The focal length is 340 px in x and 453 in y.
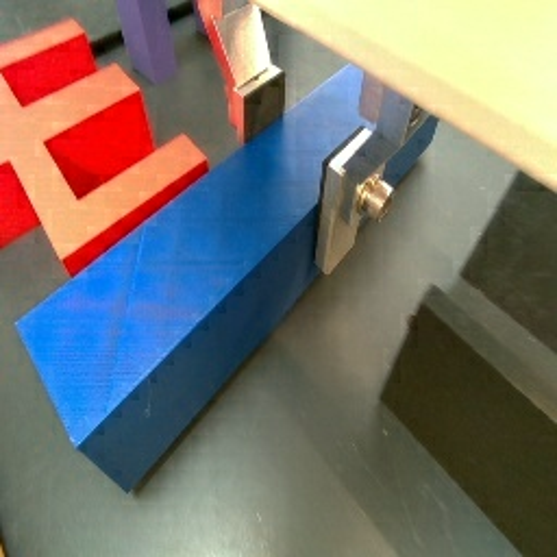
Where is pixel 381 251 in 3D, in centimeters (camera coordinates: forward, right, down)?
(16.5, 5.3, -1.1)

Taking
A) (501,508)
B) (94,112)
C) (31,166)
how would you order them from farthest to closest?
(94,112), (31,166), (501,508)

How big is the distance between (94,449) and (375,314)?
111 mm

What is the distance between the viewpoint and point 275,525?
0.11 metres

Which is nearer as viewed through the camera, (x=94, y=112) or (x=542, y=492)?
(x=542, y=492)

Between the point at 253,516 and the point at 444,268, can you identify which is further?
the point at 444,268

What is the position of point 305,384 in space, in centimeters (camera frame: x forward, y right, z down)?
(13.3, 1.3, 3.0)

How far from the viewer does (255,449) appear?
121mm

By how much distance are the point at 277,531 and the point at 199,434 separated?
0.04 metres

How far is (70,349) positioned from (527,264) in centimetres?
16.2

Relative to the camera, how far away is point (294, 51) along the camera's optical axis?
0.26 m

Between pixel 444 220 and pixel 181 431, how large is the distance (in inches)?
5.79

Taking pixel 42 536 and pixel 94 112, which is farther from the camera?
pixel 94 112

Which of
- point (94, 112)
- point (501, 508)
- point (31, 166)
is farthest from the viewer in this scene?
point (94, 112)

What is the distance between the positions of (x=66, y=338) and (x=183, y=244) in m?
0.04

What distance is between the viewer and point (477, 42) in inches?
1.91

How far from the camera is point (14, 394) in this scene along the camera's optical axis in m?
0.13

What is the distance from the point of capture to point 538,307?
0.435 feet

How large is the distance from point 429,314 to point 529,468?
0.128ft

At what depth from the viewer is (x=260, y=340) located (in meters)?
0.13

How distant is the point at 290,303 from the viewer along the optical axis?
0.14 metres

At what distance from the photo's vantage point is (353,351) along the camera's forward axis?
13.9 cm

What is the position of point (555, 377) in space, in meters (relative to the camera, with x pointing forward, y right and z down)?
(0.126, 0.106, 0.027)
